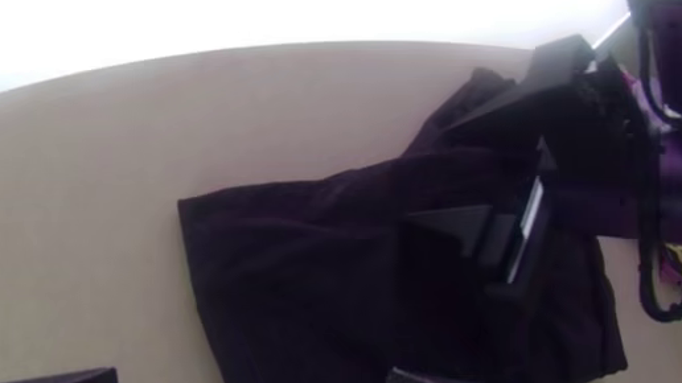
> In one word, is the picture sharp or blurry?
Blurry
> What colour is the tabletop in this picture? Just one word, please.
Beige
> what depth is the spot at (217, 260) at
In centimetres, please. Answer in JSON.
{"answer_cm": 25.9}
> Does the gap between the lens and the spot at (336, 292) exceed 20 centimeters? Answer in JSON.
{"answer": true}
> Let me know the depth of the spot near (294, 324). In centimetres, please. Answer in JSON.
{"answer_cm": 26.1}
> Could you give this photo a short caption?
Robot gripper over dark fabric
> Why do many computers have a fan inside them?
The fan moves air through the computer to keep its parts from overheating.
